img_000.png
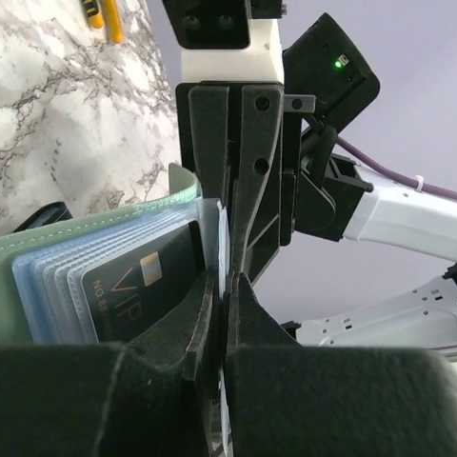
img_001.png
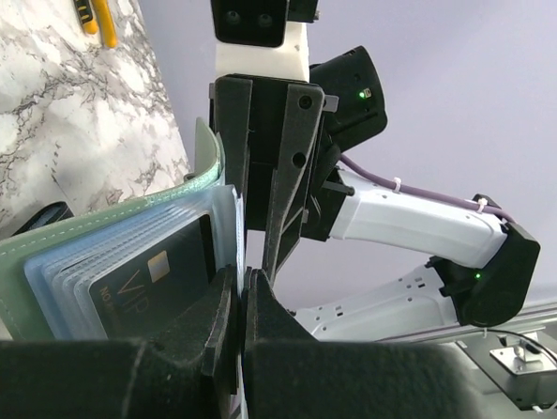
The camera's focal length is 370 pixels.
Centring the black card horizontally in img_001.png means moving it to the right.
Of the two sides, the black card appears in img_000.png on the left.
